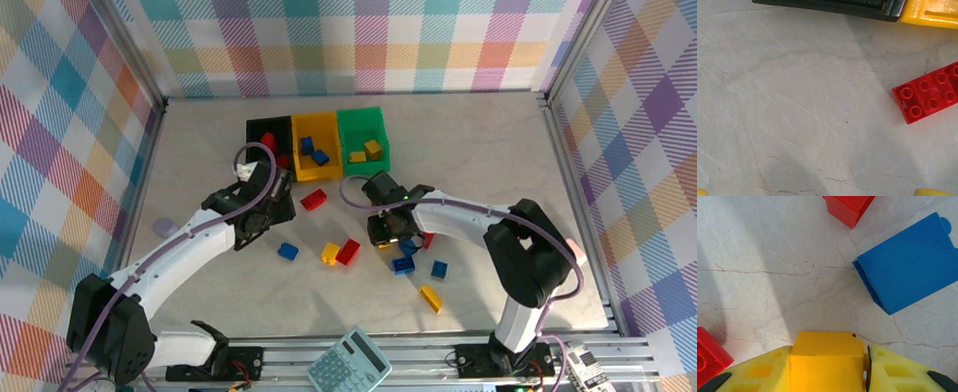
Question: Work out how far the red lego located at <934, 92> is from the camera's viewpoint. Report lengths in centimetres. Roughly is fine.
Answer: 22 centimetres

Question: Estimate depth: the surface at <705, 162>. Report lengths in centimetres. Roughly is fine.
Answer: 21 centimetres

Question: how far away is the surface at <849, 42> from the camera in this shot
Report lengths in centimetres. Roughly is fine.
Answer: 24 centimetres

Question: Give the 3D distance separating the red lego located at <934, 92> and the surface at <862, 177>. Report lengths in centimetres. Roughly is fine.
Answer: 9 centimetres

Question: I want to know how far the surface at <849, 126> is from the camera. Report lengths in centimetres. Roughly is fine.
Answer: 23 centimetres

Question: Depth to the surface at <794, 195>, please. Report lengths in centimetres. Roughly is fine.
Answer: 21 centimetres

